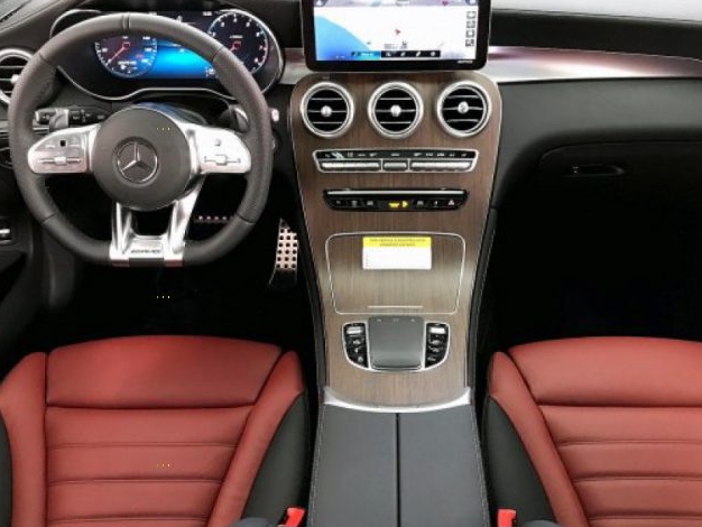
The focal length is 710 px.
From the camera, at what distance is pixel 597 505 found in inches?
51.4

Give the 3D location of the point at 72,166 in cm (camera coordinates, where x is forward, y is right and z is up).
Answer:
(129, -50, 17)

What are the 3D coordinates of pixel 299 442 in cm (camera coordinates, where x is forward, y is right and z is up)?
(137, -10, -34)

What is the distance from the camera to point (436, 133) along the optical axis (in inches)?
58.2

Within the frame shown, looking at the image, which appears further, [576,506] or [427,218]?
[427,218]

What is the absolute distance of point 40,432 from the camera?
1400 mm

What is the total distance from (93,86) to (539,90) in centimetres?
97

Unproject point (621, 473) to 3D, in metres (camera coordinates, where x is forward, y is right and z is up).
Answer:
(1.32, 0.51, -0.39)

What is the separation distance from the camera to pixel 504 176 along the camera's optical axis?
1.53 metres

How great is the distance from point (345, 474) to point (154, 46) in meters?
0.95

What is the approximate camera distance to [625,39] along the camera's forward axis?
149cm

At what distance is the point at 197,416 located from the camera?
1421 millimetres

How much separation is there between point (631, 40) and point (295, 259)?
105 centimetres

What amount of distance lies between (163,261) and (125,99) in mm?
448

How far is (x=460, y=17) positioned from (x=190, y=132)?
0.56 m

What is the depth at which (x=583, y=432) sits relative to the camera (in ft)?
4.46

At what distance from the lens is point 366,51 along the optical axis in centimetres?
140

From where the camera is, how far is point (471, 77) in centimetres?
145

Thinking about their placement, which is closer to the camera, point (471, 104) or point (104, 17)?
point (104, 17)

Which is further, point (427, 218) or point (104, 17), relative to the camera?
point (427, 218)

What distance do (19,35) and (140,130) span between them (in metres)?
0.51
